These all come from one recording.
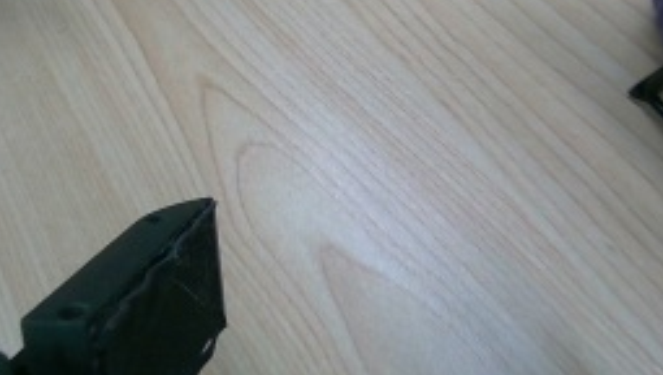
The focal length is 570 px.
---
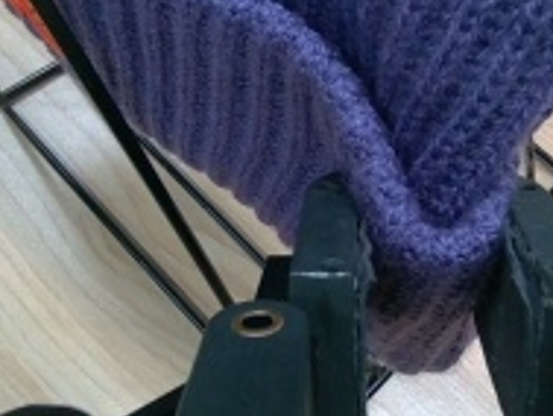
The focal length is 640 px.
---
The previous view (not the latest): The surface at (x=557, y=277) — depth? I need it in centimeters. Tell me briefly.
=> About 14.3 centimeters from the camera.
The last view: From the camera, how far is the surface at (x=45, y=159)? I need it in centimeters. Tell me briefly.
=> Approximately 27.0 centimeters.
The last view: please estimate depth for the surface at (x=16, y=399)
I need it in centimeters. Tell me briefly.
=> Depth: 23.2 centimeters.
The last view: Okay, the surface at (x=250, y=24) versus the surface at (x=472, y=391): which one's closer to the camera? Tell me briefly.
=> The surface at (x=250, y=24), it seems.
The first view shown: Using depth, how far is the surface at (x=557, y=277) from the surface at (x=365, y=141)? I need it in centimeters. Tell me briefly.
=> Roughly 6.8 centimeters in a straight line.
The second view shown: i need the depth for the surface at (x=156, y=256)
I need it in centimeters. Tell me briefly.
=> That's 25.3 centimeters.
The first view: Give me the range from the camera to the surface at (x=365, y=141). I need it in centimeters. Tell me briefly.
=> About 17.2 centimeters from the camera.
